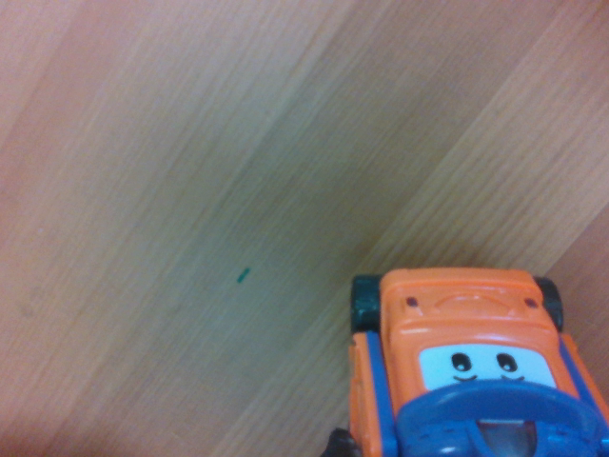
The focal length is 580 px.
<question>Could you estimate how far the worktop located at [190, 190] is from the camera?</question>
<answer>0.151 m</answer>
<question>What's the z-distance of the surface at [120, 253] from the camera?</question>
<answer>0.154 m</answer>
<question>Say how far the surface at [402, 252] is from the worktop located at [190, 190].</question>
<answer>0.057 m</answer>
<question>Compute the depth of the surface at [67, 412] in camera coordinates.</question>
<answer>0.163 m</answer>
